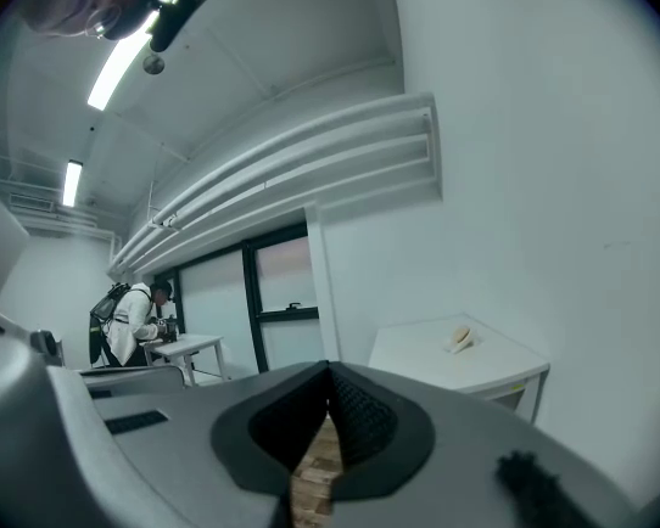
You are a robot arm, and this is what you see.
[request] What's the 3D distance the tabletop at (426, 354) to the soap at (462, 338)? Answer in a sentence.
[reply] Going straight from the tabletop at (426, 354) to the soap at (462, 338) covers 0.16 m.
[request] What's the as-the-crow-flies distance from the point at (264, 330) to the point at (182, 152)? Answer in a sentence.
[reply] The real-world distance between the point at (264, 330) and the point at (182, 152) is approximately 2.97 m.
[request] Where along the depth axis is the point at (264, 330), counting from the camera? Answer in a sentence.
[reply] The distance from the camera to the point at (264, 330) comes out to 1.86 m.
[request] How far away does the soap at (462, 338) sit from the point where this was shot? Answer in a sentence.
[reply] Relative to the camera, the soap at (462, 338) sits at a depth of 0.63 m.
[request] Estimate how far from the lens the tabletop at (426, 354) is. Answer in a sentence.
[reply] Seen from the camera, the tabletop at (426, 354) lies at a depth of 0.68 m.
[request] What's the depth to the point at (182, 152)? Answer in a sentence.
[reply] Along the camera's viewing axis, the point at (182, 152) is 2.17 m out.
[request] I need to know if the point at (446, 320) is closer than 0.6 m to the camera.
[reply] no
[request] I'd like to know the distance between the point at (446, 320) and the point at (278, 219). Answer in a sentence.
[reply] Measured point to point, the point at (446, 320) and the point at (278, 219) are 1.61 m apart.
